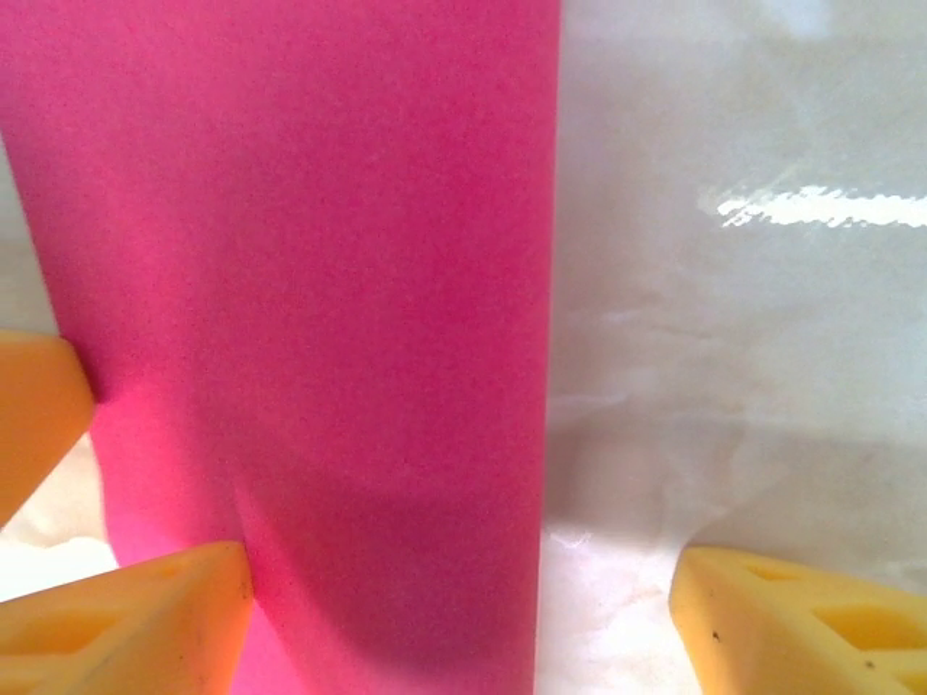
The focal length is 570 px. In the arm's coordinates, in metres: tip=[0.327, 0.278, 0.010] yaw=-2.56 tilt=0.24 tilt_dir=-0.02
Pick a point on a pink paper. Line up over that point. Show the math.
Pink paper: at (287, 201)
Where the gripper would land: (468, 568)
Gap right in the picture ≈ -0.025 m
Gap up in the picture ≈ 0.058 m
Picture right, in the arm's axes = (cos(yaw), sin(yaw)) = (cos(-2.56), sin(-2.56)) = (-0.836, -0.549)
Picture up, in the arm's axes = (-sin(yaw), cos(yaw)) = (0.549, -0.836)
Move = gap right × picture right + gap up × picture up = -0.025 × (-0.836, -0.549) + 0.058 × (0.549, -0.836) = (0.053, -0.035) m
New position = tip + move = (0.327, 0.278) + (0.053, -0.035) = (0.380, 0.243) m
Distance to move = √(0.053² + (-0.035)²) = 0.064 m
Lined up before moving (within 0.02 m)? 0.064 ≥ 0.02, so no
